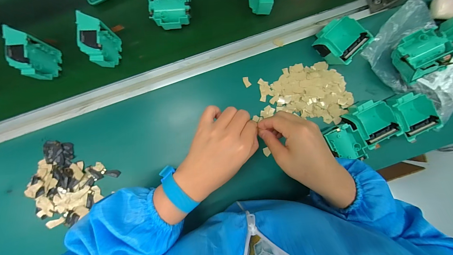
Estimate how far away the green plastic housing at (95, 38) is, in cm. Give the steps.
Endpoints: (75, 16), (121, 58)
Physical size ≈ 11.4 cm
Size in pixels = √((121 - 75)² + (58 - 16)²) = 62 px
Focal length ≈ 200 px
Depth = focal length × physical size / size in pixels = 200 × 11.4 / 62 = 36.8 cm
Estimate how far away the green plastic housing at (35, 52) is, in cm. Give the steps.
Endpoints: (4, 41), (61, 70)
Physical size ≈ 11.8 cm
Size in pixels = √((61 - 4)² + (70 - 41)²) = 64 px
Depth = focal length × physical size / size in pixels = 200 × 11.8 / 64 = 36.9 cm
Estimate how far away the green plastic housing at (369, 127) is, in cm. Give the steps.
Endpoints: (352, 128), (391, 108)
Physical size ≈ 8.1 cm
Size in pixels = √((391 - 352)² + (128 - 108)²) = 44 px
Depth = focal length × physical size / size in pixels = 200 × 8.1 / 44 = 36.8 cm
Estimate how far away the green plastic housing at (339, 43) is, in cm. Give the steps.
Endpoints: (359, 23), (323, 59)
Physical size ≈ 9.6 cm
Size in pixels = √((359 - 323)² + (59 - 23)²) = 51 px
Depth = focal length × physical size / size in pixels = 200 × 9.6 / 51 = 37.6 cm
